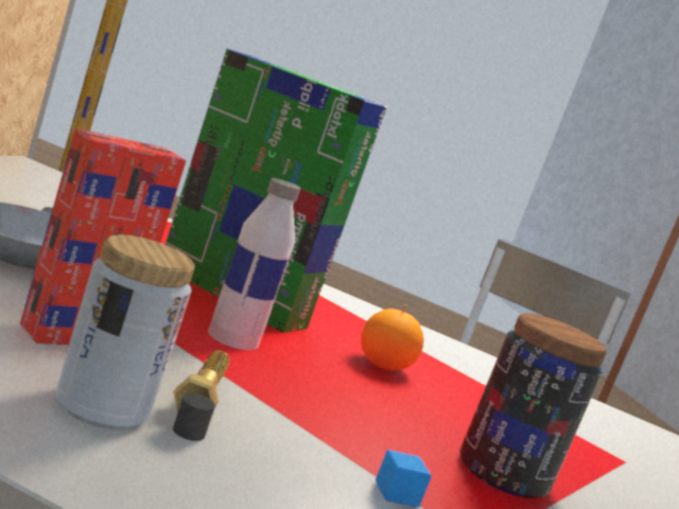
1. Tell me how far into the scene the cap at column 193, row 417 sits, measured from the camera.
about 675 millimetres
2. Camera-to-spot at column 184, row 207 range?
about 1067 millimetres
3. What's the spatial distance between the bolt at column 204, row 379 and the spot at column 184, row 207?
about 388 millimetres
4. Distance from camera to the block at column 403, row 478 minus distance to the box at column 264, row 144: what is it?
about -316 millimetres
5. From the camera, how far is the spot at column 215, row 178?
about 1043 millimetres
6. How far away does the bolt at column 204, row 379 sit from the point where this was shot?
about 719 millimetres
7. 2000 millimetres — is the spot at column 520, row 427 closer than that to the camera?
yep
